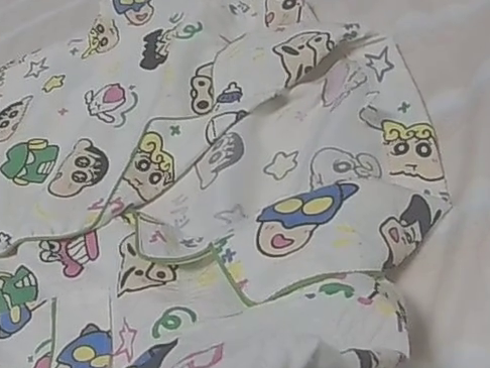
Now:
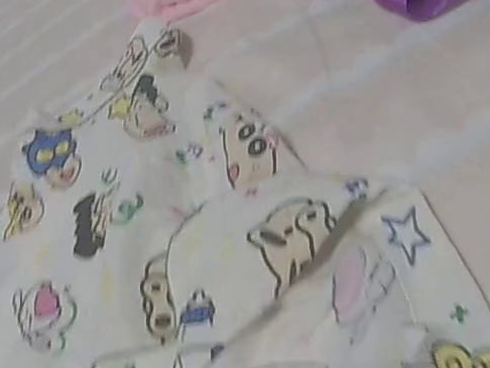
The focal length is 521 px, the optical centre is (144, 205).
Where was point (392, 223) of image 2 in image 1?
[371, 57]
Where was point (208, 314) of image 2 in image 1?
[236, 96]
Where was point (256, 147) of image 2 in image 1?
[288, 4]
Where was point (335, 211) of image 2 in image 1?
[334, 39]
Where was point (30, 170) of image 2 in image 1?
[114, 8]
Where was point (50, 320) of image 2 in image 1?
[116, 105]
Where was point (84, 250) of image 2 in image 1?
[148, 64]
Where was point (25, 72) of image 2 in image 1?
out of view
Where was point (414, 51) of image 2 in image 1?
out of view
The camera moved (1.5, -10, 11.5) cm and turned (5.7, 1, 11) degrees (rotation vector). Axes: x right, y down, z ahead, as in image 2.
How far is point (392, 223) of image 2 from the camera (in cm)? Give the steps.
Match in image 1: (371, 57)
Lens distortion: too large to triangulate
Estimated depth ≈ 21.0 cm
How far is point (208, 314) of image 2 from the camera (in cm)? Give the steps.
Match in image 1: (236, 96)
Lens distortion: small
Without the rotation = (236, 96) rotated by (-5.7, -1, -11) degrees = (208, 135)
Disparity in y = 135 - 314 = -179 px
Pixels from centre = 135 - 205 = -70 px
Depth = (focal length · move down - pixels from centre · move ahead) / disparity = (521 · (-10) - (-70) · 11.5) / (-179) = (-5210 - (-805)) / (-179) = -4405 / (-179) = 24.6 cm
